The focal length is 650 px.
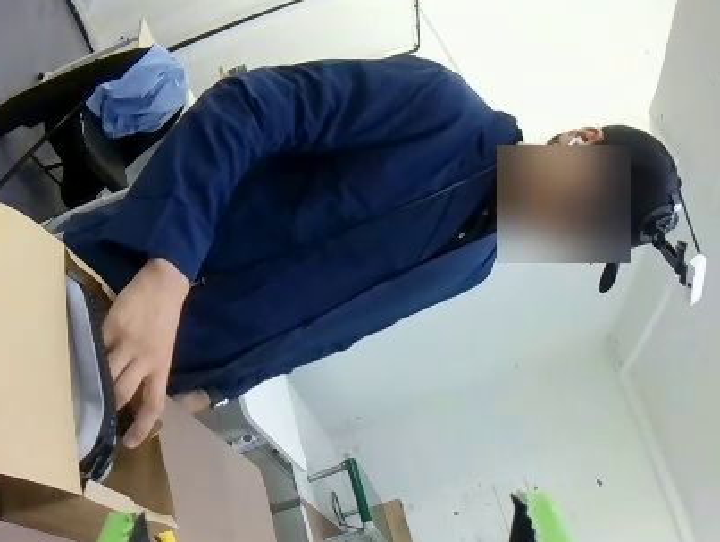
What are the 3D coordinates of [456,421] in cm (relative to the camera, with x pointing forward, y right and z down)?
(381.9, 59.0, 89.9)

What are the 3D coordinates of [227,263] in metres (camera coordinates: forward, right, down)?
(0.864, -0.178, -0.011)

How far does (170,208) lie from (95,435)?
25.6cm

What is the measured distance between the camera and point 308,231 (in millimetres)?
855

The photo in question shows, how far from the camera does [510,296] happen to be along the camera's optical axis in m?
3.591

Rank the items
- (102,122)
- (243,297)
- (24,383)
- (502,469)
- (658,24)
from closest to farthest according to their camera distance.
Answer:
(24,383) → (243,297) → (102,122) → (658,24) → (502,469)

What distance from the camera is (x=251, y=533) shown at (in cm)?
107.5

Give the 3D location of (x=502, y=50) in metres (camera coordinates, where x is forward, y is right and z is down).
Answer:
(3.007, 0.701, -1.081)

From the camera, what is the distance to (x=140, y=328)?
588 millimetres

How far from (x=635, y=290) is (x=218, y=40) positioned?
8.737 ft

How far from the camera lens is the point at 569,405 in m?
3.743

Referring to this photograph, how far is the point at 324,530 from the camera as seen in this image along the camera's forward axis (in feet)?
7.196

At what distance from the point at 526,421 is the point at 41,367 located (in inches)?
141.73

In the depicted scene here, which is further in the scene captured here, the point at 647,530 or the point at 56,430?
the point at 647,530

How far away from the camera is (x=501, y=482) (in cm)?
351.5

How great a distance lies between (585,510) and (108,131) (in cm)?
305.9

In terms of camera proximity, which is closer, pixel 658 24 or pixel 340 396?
pixel 658 24

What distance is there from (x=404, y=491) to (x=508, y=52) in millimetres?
2455

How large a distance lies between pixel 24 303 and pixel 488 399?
3649mm

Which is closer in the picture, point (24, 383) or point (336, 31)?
point (24, 383)

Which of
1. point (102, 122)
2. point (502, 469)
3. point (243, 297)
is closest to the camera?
point (243, 297)

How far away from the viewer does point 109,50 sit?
2.252 meters

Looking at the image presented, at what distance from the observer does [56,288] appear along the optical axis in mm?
512
